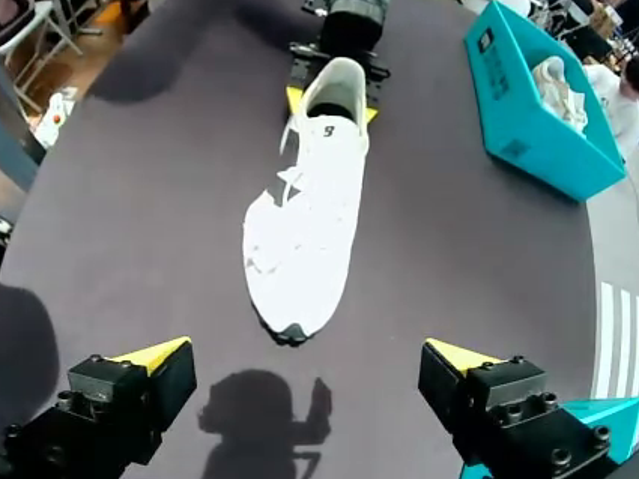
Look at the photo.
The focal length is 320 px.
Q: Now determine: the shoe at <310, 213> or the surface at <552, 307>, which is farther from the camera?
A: The surface at <552, 307>
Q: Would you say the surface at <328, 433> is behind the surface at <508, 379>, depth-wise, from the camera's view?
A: Yes
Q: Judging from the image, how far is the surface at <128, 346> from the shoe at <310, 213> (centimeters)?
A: 23.4 cm
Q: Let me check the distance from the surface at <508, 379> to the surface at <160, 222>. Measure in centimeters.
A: 34.5 cm
